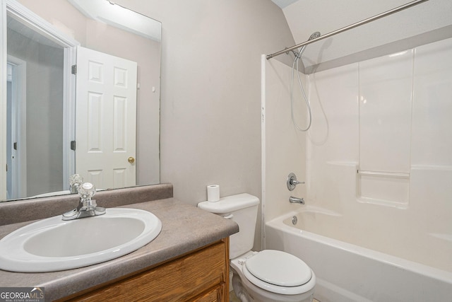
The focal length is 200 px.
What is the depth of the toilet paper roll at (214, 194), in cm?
140.7
